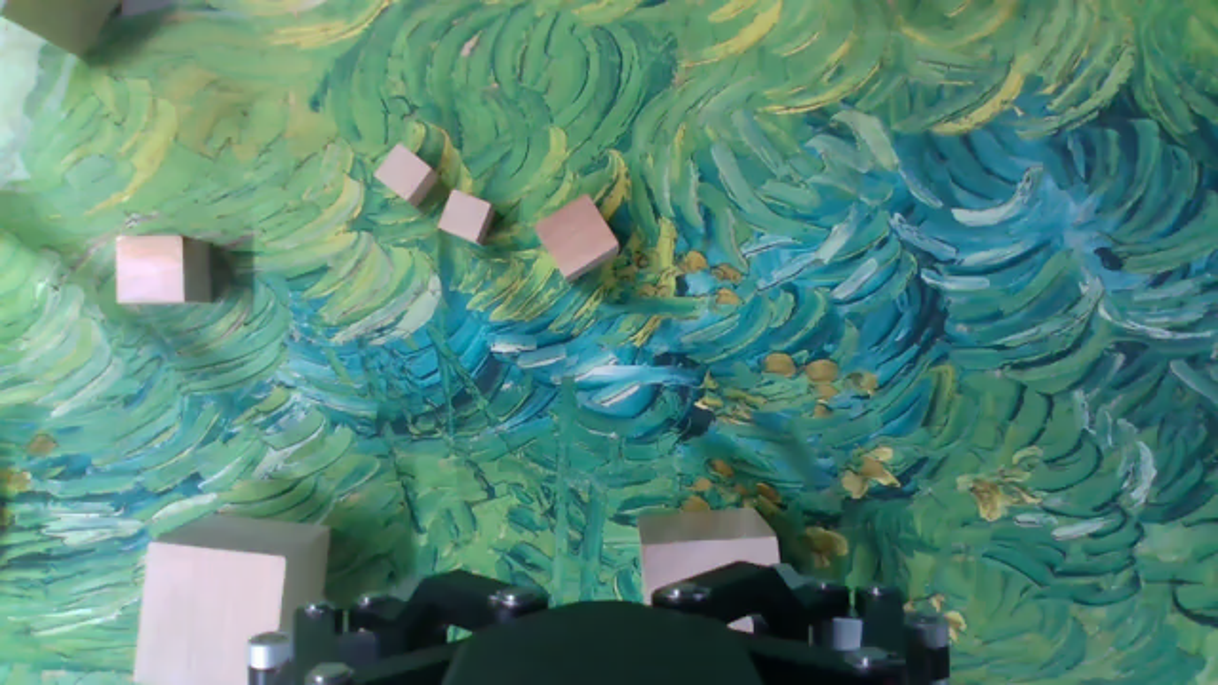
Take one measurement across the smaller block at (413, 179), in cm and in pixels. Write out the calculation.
Actual size ≈ 2.3 cm
Edge pixels: (387, 160), (428, 190)
Apparent size = sqrt((428 - 387)^2 + (190 - 160)^2) = 51 px
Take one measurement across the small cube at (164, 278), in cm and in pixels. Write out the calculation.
Actual size ≈ 3.0 cm
Edge pixels: (164, 236), (164, 303)
Apparent size = 303 - 236 = 67 px
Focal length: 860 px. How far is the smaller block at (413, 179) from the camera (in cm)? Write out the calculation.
Distance = focal length * actual size / apparent size = 860 * 2.3 / 51 = 38.8 cm
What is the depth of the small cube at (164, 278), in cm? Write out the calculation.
Distance = focal length * actual size / apparent size = 860 * 3.0 / 67 = 38.5 cm
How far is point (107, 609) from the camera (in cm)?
41.8
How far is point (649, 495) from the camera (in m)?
0.422
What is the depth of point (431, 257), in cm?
42.0
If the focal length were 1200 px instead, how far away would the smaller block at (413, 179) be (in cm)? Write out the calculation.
Distance = focal length * actual size / apparent size = 1200 * 2.3 / 51 = 54.1 cm
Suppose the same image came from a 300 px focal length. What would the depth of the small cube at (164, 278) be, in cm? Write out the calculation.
Distance = focal length * actual size / apparent size = 300 * 3.0 / 67 = 13.4 cm
